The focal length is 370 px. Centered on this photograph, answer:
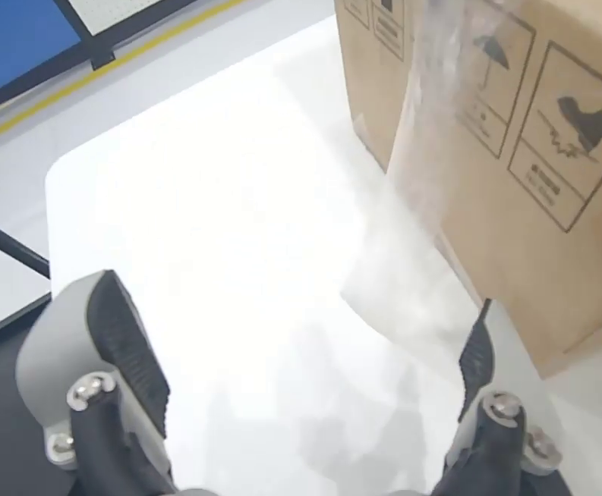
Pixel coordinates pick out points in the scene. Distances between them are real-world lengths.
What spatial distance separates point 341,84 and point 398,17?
19.4 cm

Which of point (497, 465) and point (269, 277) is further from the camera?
point (269, 277)

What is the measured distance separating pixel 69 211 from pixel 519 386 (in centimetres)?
39.5

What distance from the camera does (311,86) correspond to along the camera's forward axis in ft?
1.204

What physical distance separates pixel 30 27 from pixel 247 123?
7.309 feet

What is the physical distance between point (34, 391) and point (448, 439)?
184 mm

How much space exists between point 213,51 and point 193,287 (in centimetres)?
188.0

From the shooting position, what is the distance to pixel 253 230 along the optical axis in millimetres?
287

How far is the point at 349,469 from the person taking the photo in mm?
181

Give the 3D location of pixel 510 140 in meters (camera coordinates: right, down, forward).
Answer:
(0.075, -0.038, 0.132)

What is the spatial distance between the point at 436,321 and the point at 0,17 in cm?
249.7

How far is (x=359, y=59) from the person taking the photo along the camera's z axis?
0.787ft

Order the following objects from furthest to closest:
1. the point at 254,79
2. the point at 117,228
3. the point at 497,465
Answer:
the point at 254,79
the point at 117,228
the point at 497,465

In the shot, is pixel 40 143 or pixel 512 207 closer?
pixel 512 207

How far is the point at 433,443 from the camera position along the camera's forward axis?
0.586ft

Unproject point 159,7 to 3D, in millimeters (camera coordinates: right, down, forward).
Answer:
(-768, -1295, 2018)

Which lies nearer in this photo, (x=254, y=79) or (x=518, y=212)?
(x=518, y=212)

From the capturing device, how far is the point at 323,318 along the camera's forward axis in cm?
23.2

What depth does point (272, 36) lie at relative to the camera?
5.827 feet

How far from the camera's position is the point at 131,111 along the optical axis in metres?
1.722

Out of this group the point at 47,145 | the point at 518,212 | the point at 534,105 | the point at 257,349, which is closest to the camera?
the point at 534,105

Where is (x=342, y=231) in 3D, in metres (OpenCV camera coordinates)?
(0.031, -0.012, 0.266)

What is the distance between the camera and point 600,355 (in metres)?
0.183
